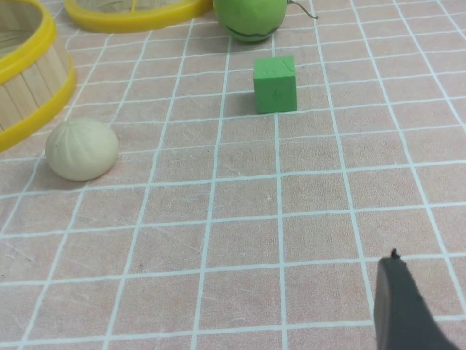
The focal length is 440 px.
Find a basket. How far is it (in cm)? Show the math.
Pixel: (102, 16)
Edges: (69, 16), (197, 16)
Span in pixels = 197 - 69 = 128 px
Physical span ≈ 15.9 cm
Depth = focal length · physical span / span in pixels = 440 · 15.9 / 128 = 54.7 cm
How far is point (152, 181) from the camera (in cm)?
33.2
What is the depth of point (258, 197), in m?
0.31
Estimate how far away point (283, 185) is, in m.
0.32
